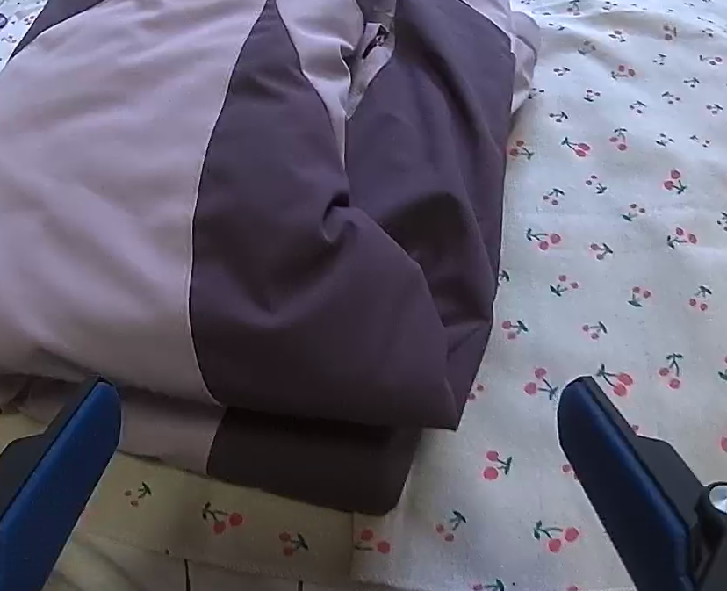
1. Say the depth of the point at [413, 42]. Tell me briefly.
Around 0.226 meters.
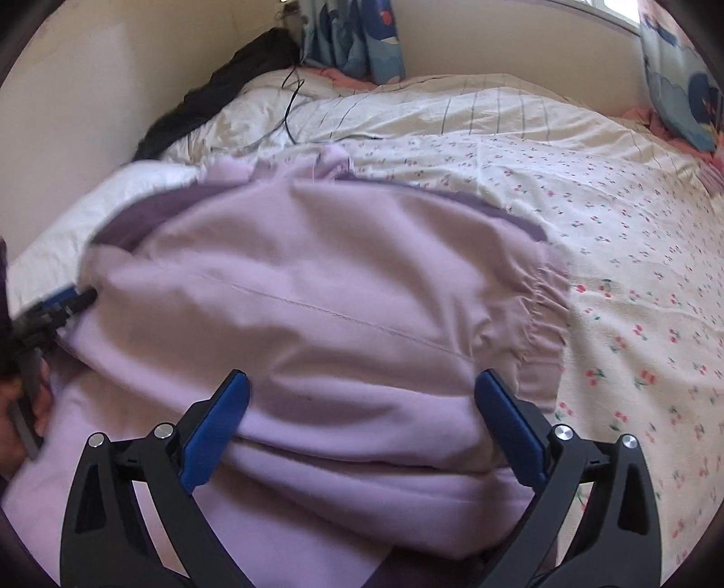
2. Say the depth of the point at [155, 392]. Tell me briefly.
Around 0.106 meters.
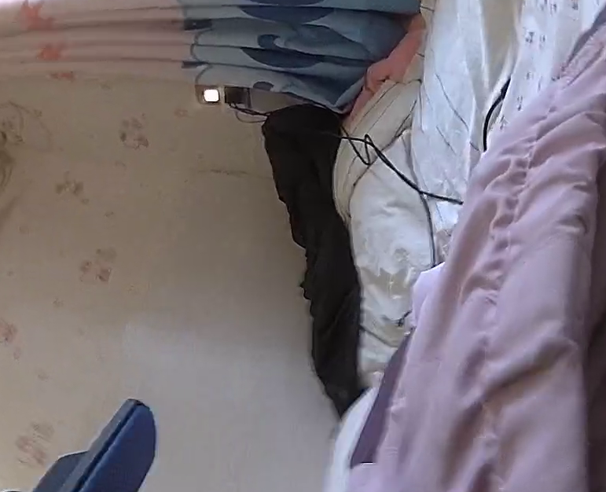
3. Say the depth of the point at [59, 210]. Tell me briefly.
Around 1.422 meters.
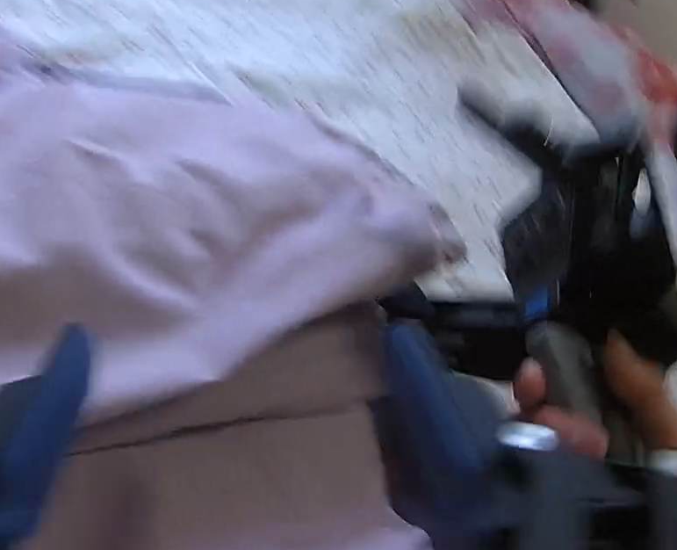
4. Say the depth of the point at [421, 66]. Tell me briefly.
Around 0.713 meters.
